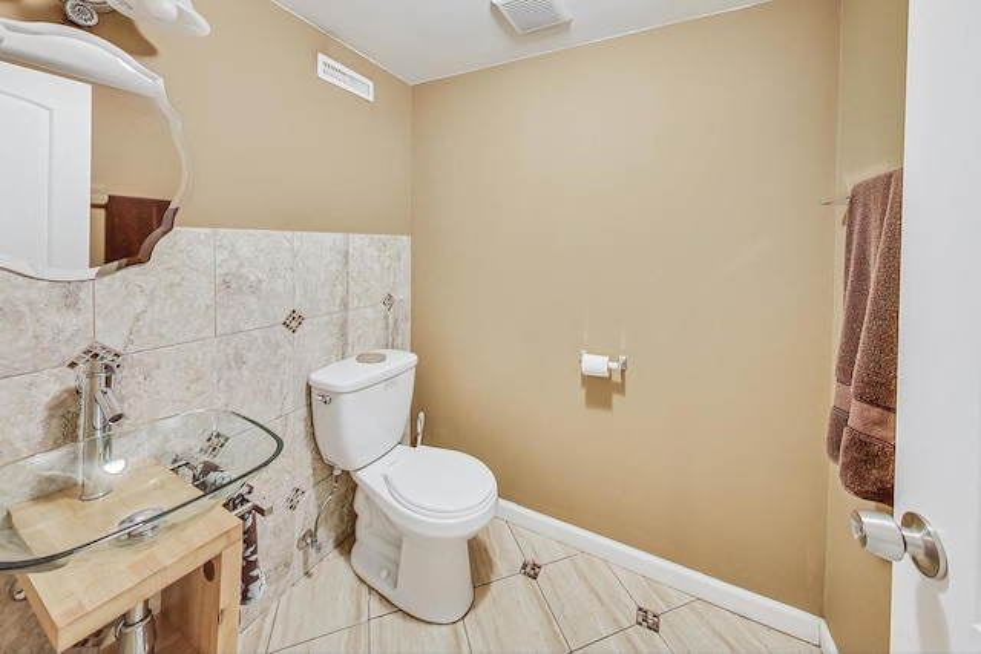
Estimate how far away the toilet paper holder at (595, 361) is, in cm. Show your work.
Edge pixels: (580, 362), (627, 362)
True span ~ 18.6 cm
Span in pixels = 627 - 580 = 47 px
Focal length ~ 430 px
Distance = focal length * true span / span in pixels = 430 * 18.6 / 47 = 170.2 cm
